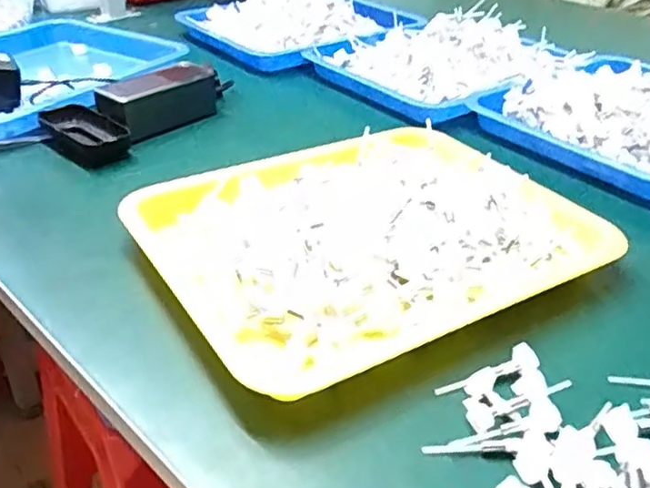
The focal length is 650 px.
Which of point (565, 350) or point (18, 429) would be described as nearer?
point (565, 350)

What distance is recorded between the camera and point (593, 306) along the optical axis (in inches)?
18.46

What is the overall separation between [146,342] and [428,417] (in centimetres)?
18.6

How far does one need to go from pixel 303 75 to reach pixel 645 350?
0.583 m

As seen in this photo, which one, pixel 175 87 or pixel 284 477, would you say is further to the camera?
pixel 175 87

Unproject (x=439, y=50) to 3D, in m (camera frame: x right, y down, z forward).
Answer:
(0.150, -0.252, 0.846)

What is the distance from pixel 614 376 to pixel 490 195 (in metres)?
0.175

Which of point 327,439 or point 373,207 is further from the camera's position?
point 373,207

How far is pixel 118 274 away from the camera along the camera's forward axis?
0.485 metres

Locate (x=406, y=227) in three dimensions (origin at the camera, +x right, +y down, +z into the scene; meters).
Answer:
(0.061, -0.013, 0.484)

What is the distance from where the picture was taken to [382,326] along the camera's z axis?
0.430 meters

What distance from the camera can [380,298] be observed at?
438mm

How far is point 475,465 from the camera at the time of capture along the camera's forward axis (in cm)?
35.1

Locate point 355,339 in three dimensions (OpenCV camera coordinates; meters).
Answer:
(0.019, 0.062, 0.421)

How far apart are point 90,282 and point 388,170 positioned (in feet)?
0.823

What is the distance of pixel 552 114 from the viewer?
0.716 m

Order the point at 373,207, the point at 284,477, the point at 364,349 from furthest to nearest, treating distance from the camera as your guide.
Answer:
1. the point at 373,207
2. the point at 364,349
3. the point at 284,477

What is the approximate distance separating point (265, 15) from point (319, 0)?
0.295ft

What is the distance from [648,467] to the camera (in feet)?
1.097

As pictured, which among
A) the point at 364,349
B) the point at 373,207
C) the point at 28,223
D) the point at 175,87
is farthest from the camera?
the point at 175,87

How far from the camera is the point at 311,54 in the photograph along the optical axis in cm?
88.5

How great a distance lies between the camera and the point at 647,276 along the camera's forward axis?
1.652 feet

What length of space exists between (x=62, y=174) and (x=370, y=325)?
0.365 metres
